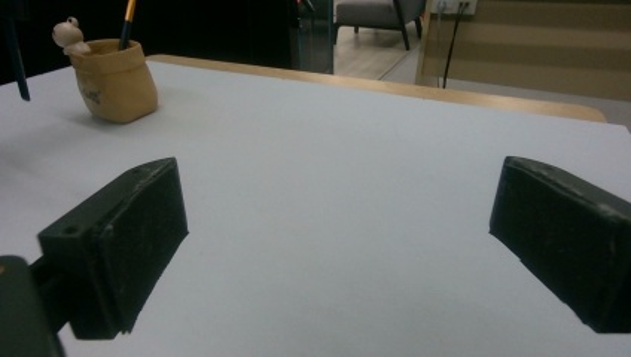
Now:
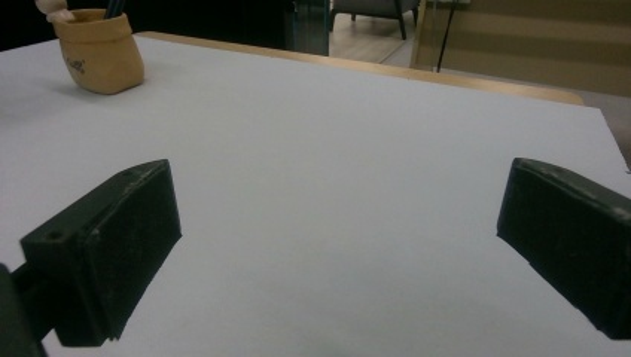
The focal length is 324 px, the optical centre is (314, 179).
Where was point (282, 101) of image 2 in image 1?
[296, 126]
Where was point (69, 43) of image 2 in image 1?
[85, 75]
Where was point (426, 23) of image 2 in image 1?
[431, 34]
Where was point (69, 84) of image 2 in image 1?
[84, 113]
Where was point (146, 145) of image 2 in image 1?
hidden
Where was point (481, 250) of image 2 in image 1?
[516, 287]
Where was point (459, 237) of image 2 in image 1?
[491, 272]
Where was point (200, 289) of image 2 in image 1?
[225, 336]
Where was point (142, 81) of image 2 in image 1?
[155, 108]
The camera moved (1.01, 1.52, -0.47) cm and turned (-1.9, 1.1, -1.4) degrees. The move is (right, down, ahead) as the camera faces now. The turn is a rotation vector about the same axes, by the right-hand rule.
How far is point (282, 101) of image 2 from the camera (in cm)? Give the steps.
In image 1: (296, 126)
Lens distortion: small
Corrected for the turn = (296, 126) rotated by (1.9, -1.1, 1.4) degrees = (291, 114)
Parallax in y = 114 − 101 = 13 px
Pixels from centre = 114 − 179 = -65 px
Depth = (focal length × move down − pixels from centre × move ahead) ÷ parallax = (324 × 1.52 − (-65) × (-0.47)) ÷ 13 = (492.48 − 30.55) ÷ 13 = 461.93 ÷ 13 = 35.5 cm
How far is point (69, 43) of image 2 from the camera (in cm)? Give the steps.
In image 1: (85, 75)
Lens distortion: small
Corrected for the turn = (85, 75) rotated by (1.9, -1.1, 1.4) degrees = (76, 56)
Parallax in y = 56 − 43 = 13 px
Pixels from centre = 56 − 179 = -123 px
Depth = (focal length × move down − pixels from centre × move ahead) ÷ parallax = (324 × 1.52 − (-123) × (-0.47)) ÷ 13 = (492.48 − 57.81) ÷ 13 = 434.67 ÷ 13 = 33.4 cm
